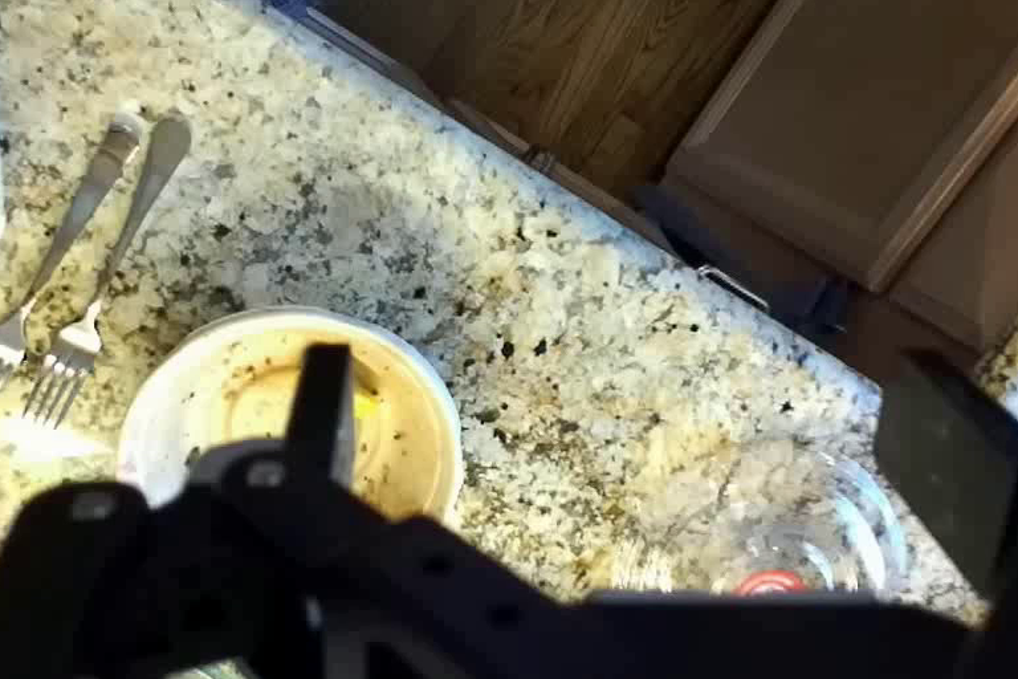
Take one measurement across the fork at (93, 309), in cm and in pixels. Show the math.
True size ≈ 21.1 cm
Endpoints: (39, 423), (183, 122)
Size in the image = √((183 − 39)² + (423 − 122)²) = 334 px
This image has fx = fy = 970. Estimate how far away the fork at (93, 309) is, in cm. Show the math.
Distance = focal length × true size / size in the image = 970 × 21.1 / 334 = 61.3 cm
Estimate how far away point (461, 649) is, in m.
0.081
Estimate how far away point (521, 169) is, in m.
0.602
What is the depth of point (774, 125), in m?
1.231
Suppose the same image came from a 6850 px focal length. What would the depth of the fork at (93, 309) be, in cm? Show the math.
Distance = focal length × true size / size in the image = 6850 × 21.1 / 334 = 432.7 cm
